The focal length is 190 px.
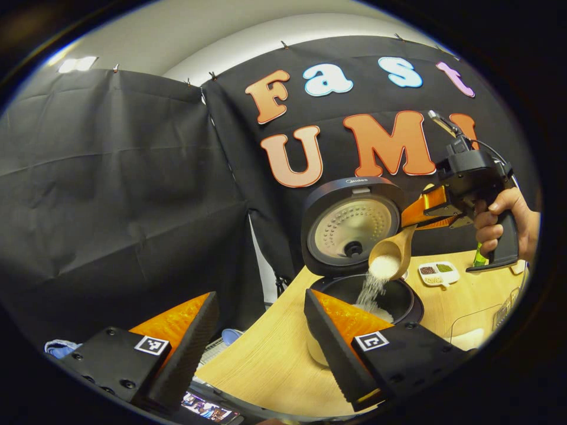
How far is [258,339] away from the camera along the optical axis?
0.394 m

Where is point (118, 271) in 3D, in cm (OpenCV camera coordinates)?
(-50.4, 21.2, 39.2)

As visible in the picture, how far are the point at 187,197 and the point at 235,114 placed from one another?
0.655 meters

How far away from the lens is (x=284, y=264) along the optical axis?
1.160 metres

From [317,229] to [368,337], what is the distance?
29.9 cm

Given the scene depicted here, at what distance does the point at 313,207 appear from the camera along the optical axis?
32.0 centimetres

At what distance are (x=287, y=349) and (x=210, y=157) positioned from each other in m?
0.988

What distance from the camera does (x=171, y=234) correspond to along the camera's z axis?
61.8 centimetres

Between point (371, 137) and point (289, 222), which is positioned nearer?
point (371, 137)

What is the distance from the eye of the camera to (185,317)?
0.088m

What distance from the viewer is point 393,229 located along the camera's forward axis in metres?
0.353

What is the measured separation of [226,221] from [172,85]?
37.30 inches

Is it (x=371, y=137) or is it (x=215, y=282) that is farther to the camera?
(x=215, y=282)

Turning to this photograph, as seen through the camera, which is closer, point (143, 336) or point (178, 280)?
point (143, 336)

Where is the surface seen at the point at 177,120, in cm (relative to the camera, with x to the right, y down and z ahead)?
(-50.4, -52.9, 72.7)

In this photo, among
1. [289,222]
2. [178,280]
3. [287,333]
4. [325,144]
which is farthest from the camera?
[289,222]

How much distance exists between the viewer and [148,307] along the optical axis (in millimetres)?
465

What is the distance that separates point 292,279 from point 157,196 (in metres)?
0.978

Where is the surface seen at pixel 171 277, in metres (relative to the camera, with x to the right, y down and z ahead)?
(-0.414, 0.283, 0.583)

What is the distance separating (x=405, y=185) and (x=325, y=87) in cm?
58.6

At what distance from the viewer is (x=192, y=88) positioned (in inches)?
33.34

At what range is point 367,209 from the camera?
33.4 centimetres

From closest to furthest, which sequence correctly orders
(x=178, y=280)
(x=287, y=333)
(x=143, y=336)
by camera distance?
(x=143, y=336) < (x=287, y=333) < (x=178, y=280)
